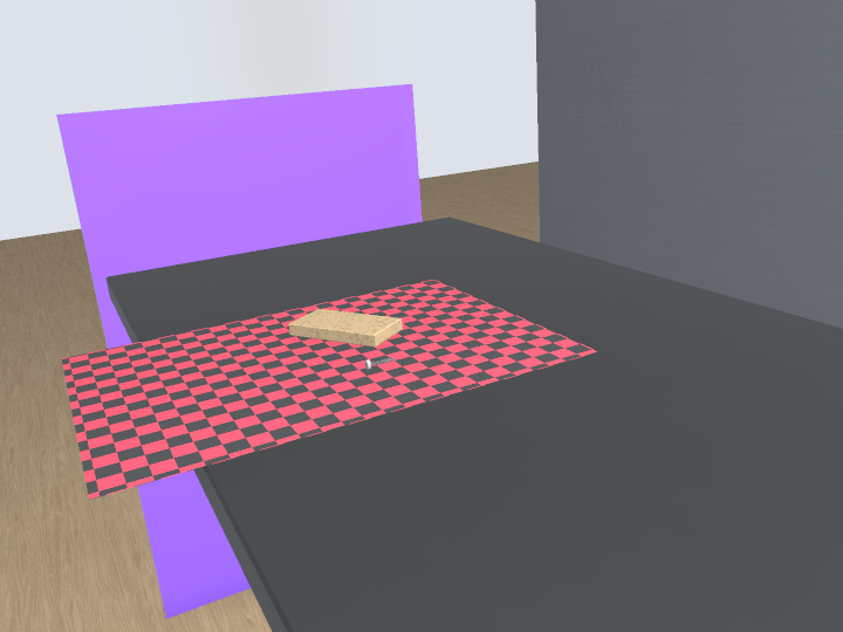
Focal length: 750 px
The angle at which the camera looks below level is 19°.
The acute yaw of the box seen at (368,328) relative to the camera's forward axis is 59°.
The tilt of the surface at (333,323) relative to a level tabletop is 1°.
